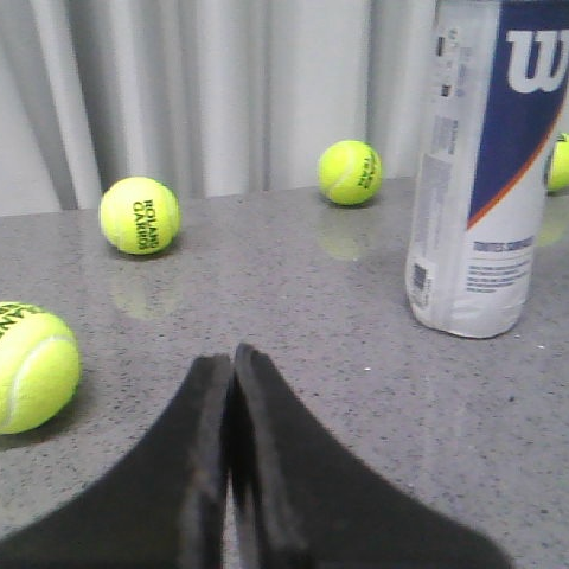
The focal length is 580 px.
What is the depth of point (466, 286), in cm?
35.5
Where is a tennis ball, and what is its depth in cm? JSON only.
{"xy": [10, 360], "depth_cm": 28.0}
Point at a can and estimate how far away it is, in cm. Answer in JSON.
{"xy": [503, 58], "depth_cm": 29.6}
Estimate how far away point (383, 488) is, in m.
0.070
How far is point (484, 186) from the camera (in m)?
0.325
